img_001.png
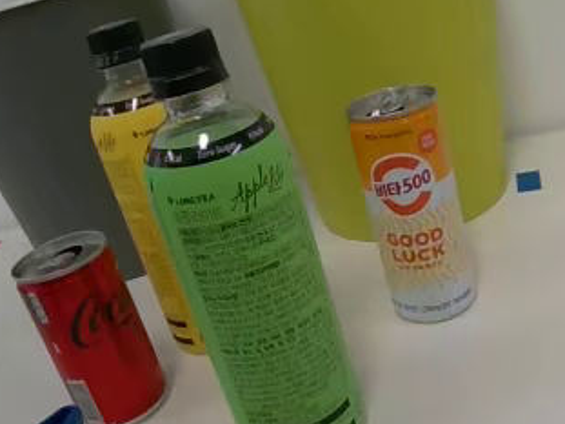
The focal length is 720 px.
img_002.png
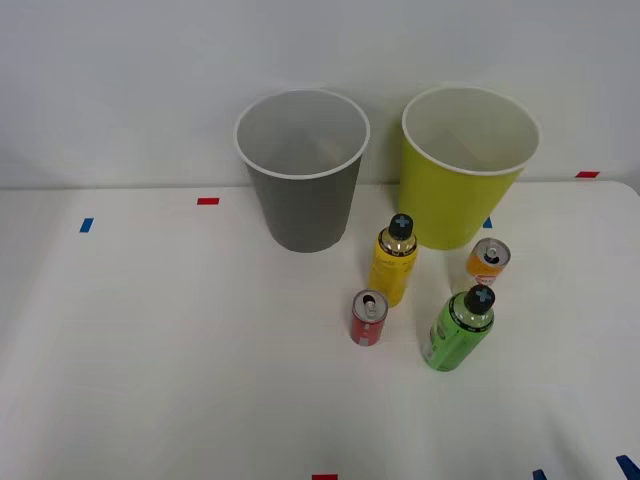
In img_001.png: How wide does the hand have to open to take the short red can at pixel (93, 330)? 2.0 inches
